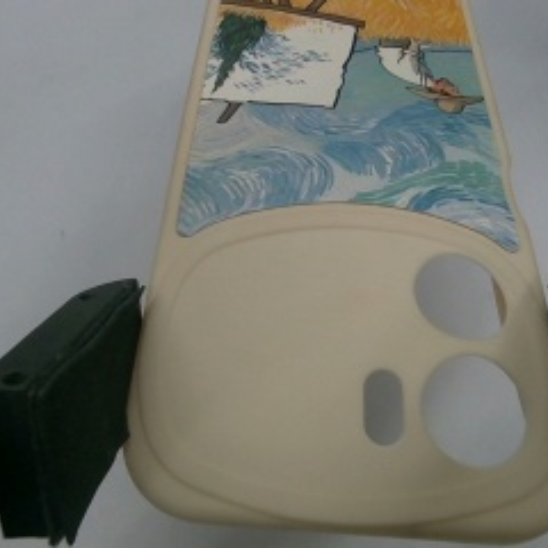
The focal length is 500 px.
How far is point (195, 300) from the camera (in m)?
0.089
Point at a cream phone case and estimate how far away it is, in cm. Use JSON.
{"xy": [341, 186], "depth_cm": 9.9}
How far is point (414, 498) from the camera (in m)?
0.076
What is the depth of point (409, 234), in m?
0.093
